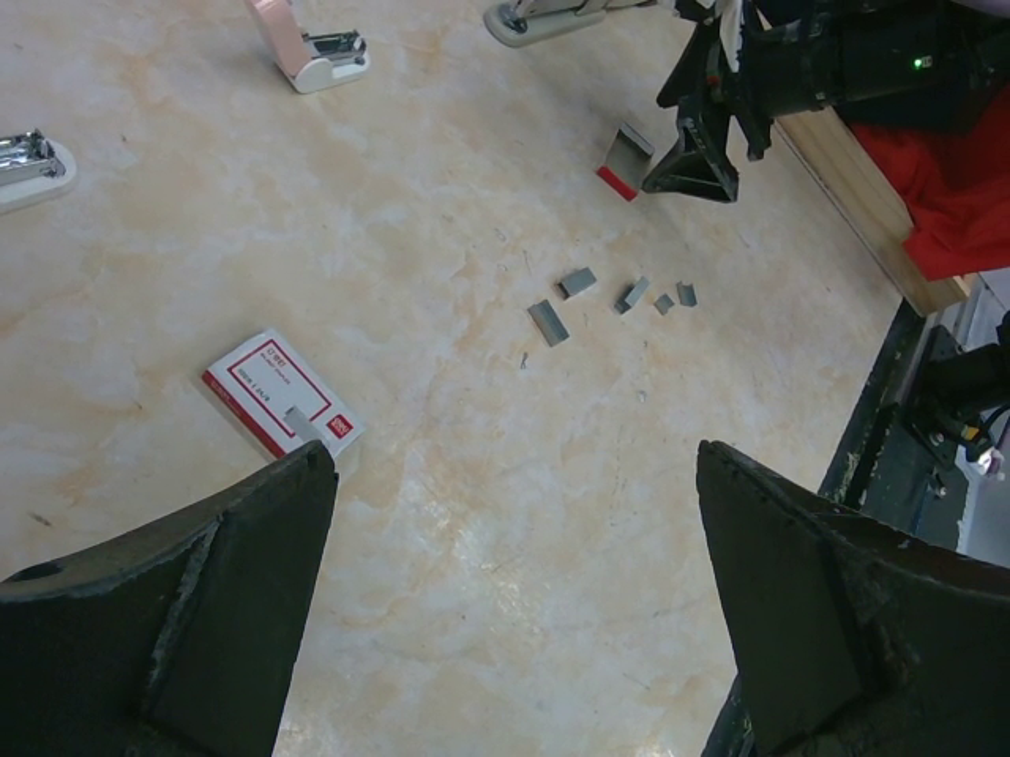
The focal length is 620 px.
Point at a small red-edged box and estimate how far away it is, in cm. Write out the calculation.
Pixel: (264, 382)
Edges: (251, 433), (314, 374)
Size in pixels = sqrt((314 - 251)**2 + (433 - 374)**2) = 86 px
Physical size ~ 4.0 cm
Distance from the camera = focal length * physical size / size in pixels = 620 * 4.0 / 86 = 28.8 cm
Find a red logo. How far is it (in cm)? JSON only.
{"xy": [341, 426], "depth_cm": 29.7}
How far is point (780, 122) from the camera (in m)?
0.69
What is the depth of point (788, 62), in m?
0.40
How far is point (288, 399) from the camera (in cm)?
28.8
